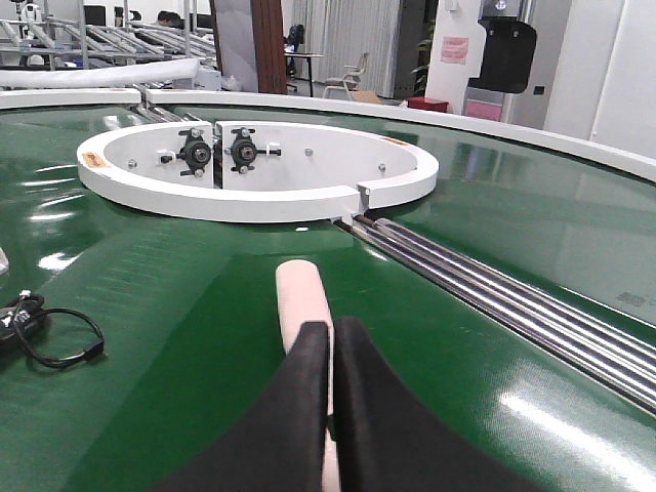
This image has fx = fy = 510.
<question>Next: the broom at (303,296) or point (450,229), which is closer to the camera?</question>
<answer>broom at (303,296)</answer>
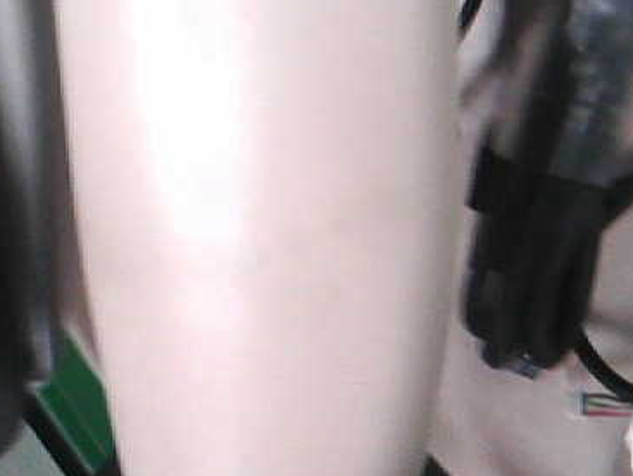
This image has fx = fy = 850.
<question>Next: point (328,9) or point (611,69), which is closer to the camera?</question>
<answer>point (328,9)</answer>
